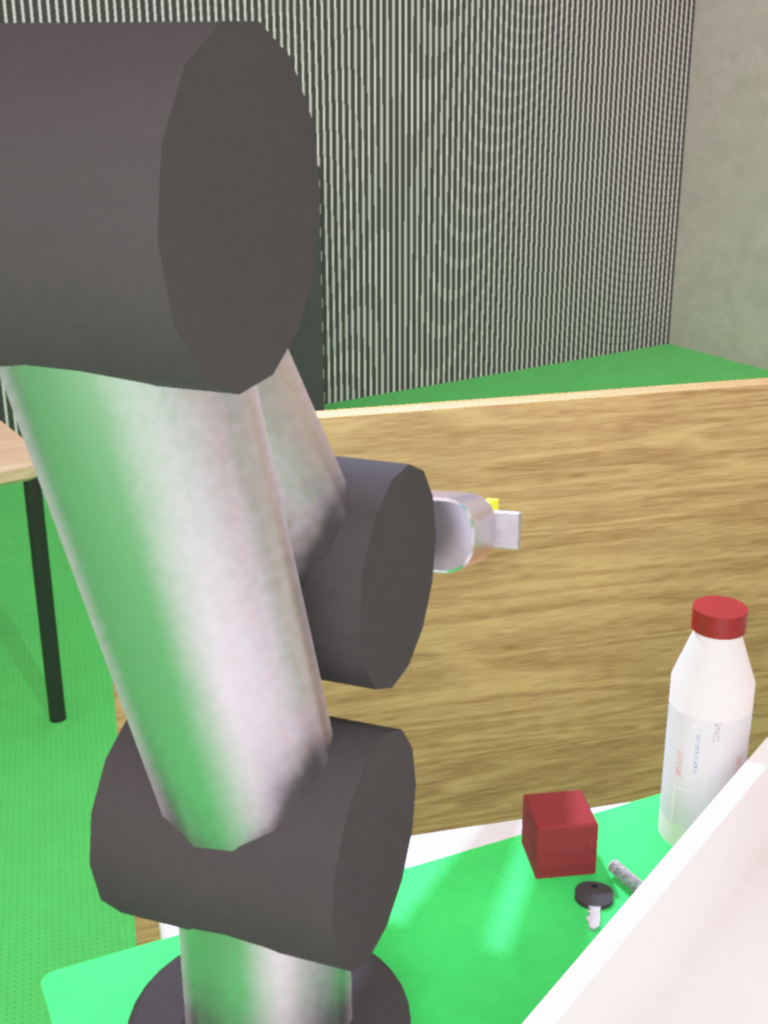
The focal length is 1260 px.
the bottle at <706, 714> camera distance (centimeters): 69.7
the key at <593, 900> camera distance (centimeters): 68.6
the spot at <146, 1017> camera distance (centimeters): 56.2
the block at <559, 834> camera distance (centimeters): 69.8
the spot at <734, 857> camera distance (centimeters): 66.5
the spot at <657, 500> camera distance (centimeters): 112.5
